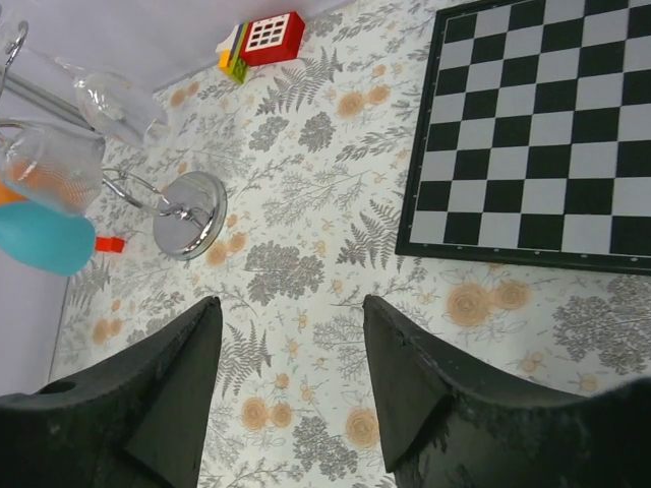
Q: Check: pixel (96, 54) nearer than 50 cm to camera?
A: No
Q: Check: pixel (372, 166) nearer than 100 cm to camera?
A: Yes
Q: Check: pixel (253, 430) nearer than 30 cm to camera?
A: No
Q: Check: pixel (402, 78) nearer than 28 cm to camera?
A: No
